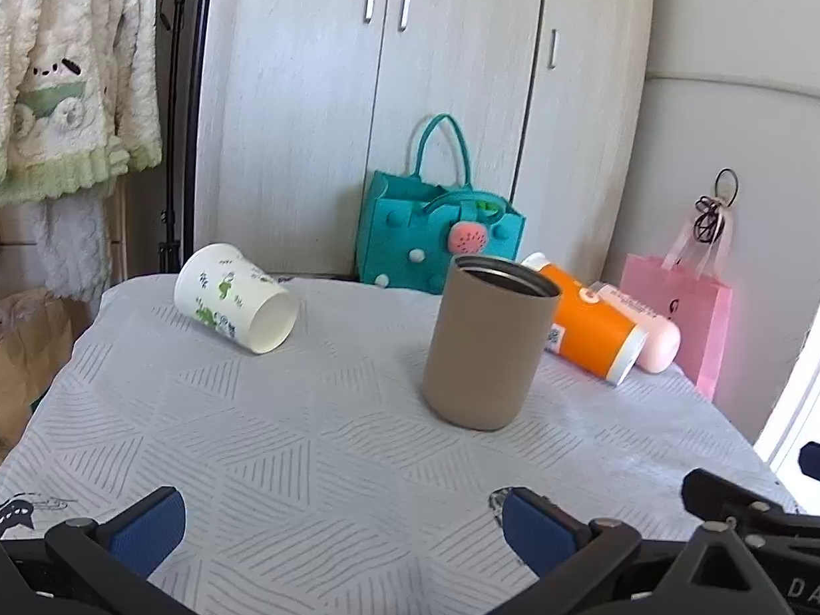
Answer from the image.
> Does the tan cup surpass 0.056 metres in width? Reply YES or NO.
YES
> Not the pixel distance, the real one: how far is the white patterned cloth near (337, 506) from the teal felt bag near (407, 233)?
approximately 0.679 metres
